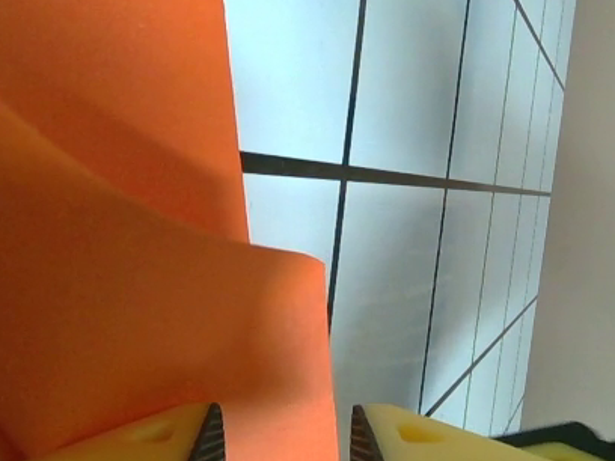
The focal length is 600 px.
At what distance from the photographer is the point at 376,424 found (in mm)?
83

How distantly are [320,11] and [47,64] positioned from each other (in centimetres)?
7.4

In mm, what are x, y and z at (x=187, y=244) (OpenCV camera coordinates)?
(-18, 2, 87)

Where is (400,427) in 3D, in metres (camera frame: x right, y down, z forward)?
(0.013, 0.027, 0.083)

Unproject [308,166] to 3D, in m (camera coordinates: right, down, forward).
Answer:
(0.000, -0.014, 0.134)

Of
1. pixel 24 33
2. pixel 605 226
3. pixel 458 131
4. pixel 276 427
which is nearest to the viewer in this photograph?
pixel 24 33

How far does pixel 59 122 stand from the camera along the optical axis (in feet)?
0.23

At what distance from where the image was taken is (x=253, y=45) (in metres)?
0.11

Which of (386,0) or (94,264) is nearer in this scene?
(94,264)

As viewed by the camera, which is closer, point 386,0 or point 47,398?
point 47,398

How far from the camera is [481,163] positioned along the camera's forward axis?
0.956ft

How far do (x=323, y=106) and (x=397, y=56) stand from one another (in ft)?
0.16

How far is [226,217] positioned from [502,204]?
289mm

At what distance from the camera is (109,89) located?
0.08 metres

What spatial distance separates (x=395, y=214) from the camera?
0.19 meters

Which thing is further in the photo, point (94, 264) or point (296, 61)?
point (296, 61)

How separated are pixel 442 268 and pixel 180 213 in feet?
0.58

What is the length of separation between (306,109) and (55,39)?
67mm

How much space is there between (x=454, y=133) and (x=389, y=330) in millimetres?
88

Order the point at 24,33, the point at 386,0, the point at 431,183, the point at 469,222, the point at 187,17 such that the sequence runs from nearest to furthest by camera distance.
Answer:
1. the point at 24,33
2. the point at 187,17
3. the point at 386,0
4. the point at 431,183
5. the point at 469,222

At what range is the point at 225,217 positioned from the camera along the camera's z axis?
10.4 centimetres

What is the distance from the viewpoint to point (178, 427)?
0.267ft

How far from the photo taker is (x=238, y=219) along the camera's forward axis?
10.7 centimetres
